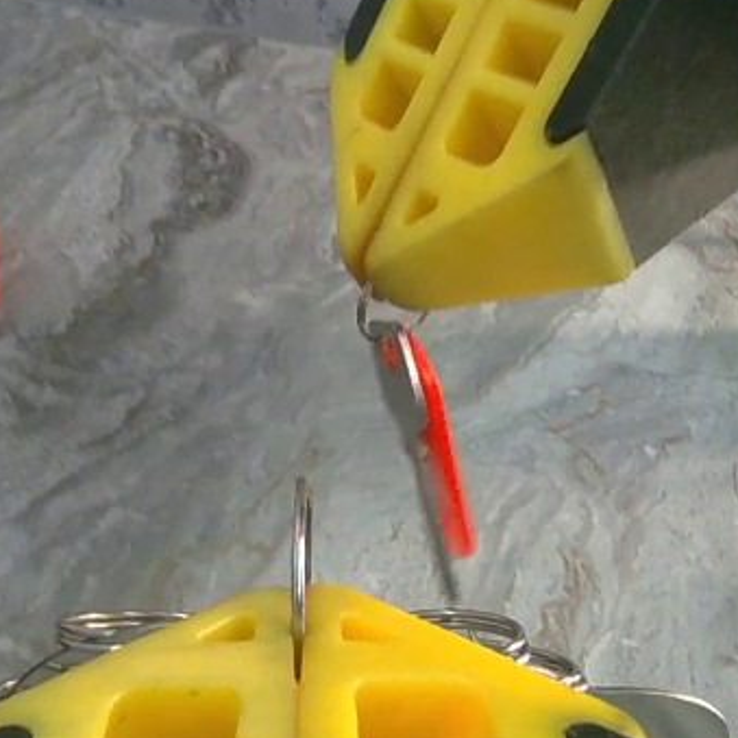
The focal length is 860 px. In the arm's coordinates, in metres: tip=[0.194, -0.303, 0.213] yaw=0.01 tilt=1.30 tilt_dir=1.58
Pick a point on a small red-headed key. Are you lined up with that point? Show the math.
Small red-headed key: pixel (412, 392)
Where the gripper would land if lowered straight down: below the picture
Offset right in the picture ≈ 0.022 m
Offset up in the picture ≈ 0.058 m
Picture right, in the arm's axes = (cos(yaw), sin(yaw)) = (cos(0.01), sin(0.01)) = (1.000, 0.010)
Picture up, in the arm's axes = (-sin(yaw), cos(yaw)) = (-0.010, 1.000)
Move = offset right · picture right + offset up · picture up = 0.022 · (1.000, 0.010) + 0.058 · (-0.010, 1.000) = (0.021, 0.058) m
Goal = tip + move = (0.194, -0.303) + (0.021, 0.058) = (0.215, -0.245) m
Length of the move = √(0.021² + 0.058²) = 0.062 m
Lined up (within 0.02 m)? 0.062 ≥ 0.02, so no
